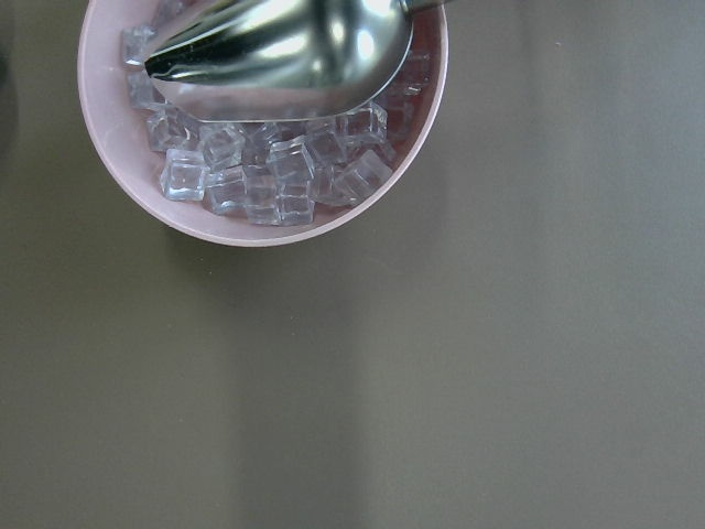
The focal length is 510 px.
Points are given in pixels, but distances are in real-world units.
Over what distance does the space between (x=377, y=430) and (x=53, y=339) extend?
0.249m

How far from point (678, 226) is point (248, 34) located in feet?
0.959

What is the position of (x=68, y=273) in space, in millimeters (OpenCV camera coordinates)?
(-213, 8, 380)

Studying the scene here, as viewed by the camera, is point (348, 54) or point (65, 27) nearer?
point (348, 54)

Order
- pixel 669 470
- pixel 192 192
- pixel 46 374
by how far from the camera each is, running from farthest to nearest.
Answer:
pixel 46 374 > pixel 669 470 > pixel 192 192

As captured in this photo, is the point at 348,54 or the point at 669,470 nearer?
the point at 348,54

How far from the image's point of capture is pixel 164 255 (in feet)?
1.220

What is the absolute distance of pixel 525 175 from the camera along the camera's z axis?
1.133 ft

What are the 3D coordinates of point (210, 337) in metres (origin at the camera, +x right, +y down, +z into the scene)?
(-0.103, 0.054, 0.367)

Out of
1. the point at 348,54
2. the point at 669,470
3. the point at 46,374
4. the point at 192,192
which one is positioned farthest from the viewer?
the point at 46,374

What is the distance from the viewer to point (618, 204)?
1.109 feet

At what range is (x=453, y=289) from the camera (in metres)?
0.349

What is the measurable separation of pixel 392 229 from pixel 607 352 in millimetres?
164

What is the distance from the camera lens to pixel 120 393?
14.69 inches

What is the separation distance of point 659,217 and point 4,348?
47.7 centimetres

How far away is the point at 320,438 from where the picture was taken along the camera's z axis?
0.357m

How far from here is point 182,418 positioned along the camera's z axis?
0.368 metres

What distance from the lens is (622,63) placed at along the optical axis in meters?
0.340

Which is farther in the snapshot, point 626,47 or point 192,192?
point 626,47

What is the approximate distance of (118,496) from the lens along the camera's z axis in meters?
0.372

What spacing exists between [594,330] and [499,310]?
6.3 centimetres

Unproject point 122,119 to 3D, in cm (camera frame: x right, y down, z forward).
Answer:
(-13.7, -8.5, 30.2)

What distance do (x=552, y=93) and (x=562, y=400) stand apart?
207mm
